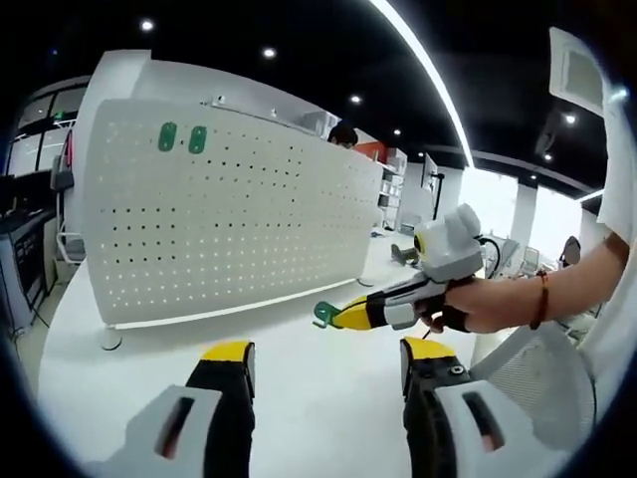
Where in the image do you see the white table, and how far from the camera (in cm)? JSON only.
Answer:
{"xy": [309, 388], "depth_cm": 24.3}

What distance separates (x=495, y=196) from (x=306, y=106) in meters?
5.122

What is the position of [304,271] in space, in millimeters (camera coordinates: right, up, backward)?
(-48, -66, -499)

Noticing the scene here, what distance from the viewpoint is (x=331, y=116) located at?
9.106 feet

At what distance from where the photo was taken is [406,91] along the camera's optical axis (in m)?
2.535

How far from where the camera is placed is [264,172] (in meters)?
0.354

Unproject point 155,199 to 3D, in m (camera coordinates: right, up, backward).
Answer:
(-0.250, 0.065, -0.234)

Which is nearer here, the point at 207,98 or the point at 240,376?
the point at 240,376

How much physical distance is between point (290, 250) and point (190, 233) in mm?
215

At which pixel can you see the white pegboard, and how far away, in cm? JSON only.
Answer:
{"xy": [229, 214], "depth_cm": 33.1}

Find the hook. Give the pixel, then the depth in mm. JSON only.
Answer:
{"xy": [324, 314], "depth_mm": 245}

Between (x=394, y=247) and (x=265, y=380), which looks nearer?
(x=265, y=380)

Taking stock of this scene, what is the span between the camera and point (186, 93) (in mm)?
1667

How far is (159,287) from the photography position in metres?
0.267

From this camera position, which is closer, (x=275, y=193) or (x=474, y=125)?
(x=275, y=193)

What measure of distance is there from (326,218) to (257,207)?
186 mm

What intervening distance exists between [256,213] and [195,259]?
0.138 metres

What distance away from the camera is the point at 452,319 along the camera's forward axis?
216 mm

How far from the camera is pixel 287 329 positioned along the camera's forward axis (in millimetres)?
373

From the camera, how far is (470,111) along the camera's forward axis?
7.976 ft
